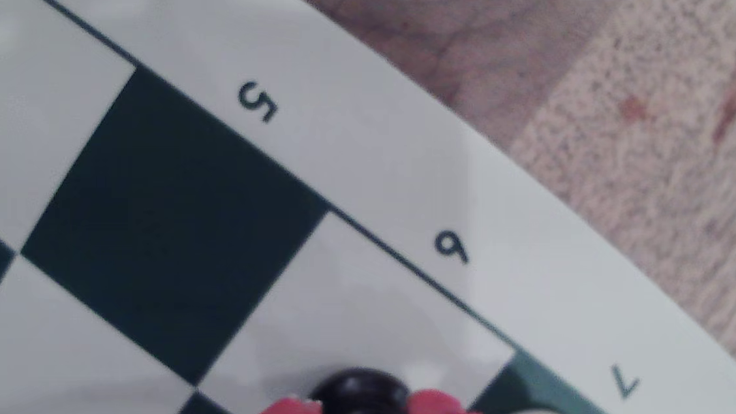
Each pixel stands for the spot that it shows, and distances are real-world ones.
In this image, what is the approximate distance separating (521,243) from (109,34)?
71mm

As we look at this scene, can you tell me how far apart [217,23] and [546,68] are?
1.97 inches

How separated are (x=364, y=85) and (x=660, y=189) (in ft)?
0.163

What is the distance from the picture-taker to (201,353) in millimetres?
123

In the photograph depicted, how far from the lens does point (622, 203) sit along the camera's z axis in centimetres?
12.2

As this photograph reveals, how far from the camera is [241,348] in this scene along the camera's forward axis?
123 millimetres

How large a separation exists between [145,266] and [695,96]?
3.60 inches

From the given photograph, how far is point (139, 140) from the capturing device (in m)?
0.118

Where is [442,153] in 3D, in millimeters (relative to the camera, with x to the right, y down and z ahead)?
(11, -8, 119)

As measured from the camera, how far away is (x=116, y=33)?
116 millimetres

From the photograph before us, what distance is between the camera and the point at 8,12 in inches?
4.52

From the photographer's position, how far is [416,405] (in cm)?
10.8

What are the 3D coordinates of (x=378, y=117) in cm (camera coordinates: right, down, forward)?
(0.2, -1.3, 11.9)

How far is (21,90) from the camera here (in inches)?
4.60

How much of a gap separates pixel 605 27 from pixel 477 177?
0.032 metres

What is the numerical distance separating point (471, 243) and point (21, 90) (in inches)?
2.93

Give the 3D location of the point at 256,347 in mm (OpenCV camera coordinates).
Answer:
(-17, 22, 123)

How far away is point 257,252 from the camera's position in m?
0.121
